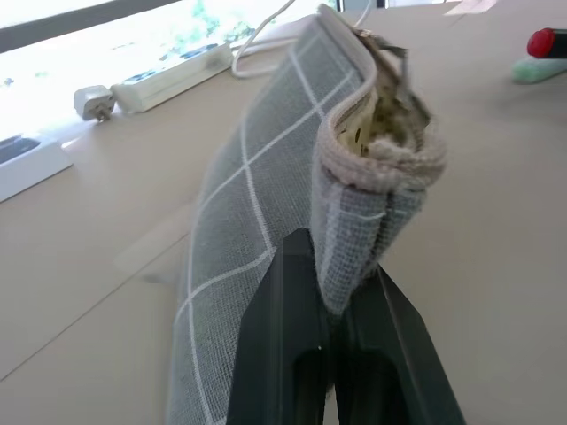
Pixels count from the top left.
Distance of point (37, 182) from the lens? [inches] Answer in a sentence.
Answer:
It's 12.9in away.
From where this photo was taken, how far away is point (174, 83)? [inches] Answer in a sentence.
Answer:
I'd estimate 18.0in.
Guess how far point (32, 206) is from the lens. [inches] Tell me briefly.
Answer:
Roughly 11.4in from the viewpoint.
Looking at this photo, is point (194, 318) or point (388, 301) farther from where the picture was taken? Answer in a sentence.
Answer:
Point (194, 318) is farther.
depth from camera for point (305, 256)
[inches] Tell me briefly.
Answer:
Looks like 2.8in.
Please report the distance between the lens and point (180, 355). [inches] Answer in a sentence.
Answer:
I'd estimate 5.0in.
